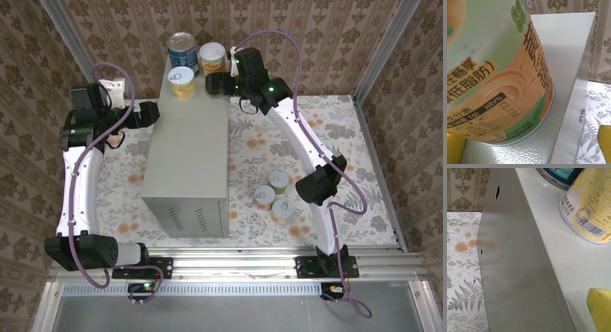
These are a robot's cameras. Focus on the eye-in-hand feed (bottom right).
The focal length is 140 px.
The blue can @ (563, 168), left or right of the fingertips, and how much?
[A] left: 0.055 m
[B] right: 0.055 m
B
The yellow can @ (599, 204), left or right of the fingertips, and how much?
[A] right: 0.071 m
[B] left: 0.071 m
A
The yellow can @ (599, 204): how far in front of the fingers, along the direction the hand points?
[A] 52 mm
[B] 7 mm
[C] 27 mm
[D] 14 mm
A
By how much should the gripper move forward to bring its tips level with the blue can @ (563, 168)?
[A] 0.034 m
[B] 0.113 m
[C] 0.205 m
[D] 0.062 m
B
